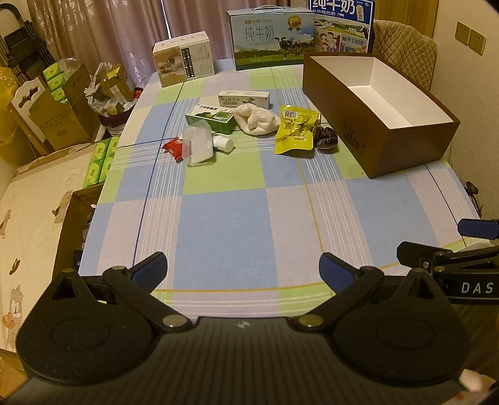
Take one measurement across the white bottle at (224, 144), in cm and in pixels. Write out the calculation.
Physical size: about 4.3 cm
Edges: (213, 140), (233, 147)
Apparent size = sqrt((233 - 213)^2 + (147 - 140)^2) = 21 px
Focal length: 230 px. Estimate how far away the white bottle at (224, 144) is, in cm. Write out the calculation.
Distance = focal length * physical size / apparent size = 230 * 4.3 / 21 = 47.1 cm
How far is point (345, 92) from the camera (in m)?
0.381
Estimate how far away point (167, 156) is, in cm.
47.3
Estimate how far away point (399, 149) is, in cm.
33.4
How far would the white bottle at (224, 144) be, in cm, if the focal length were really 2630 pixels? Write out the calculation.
Distance = focal length * physical size / apparent size = 2630 * 4.3 / 21 = 538.5 cm
